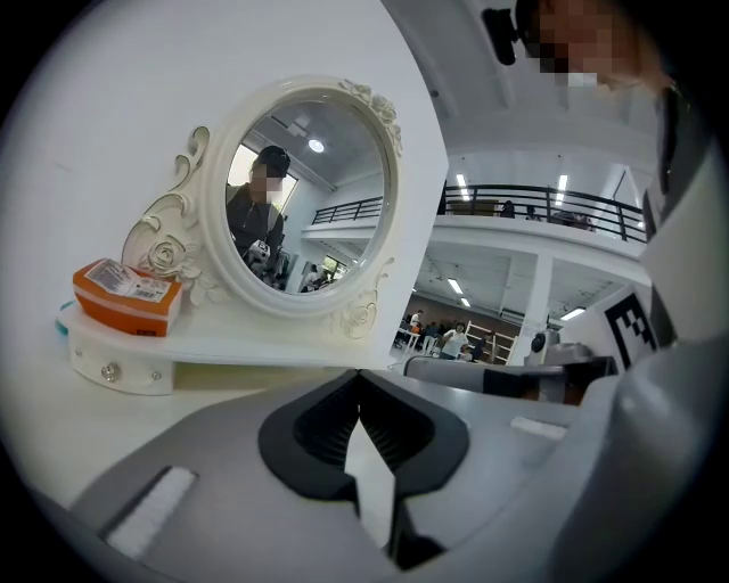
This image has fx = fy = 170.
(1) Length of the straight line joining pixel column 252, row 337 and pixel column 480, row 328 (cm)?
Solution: approx. 539.5 centimetres
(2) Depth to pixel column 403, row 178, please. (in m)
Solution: approx. 0.537 metres
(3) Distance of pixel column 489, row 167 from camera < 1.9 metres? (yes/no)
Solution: no
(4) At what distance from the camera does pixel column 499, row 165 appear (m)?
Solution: approx. 2.760 metres
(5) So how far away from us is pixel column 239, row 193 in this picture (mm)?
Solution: approx. 270 millimetres
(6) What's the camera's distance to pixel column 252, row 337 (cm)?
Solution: approx. 32.9 centimetres
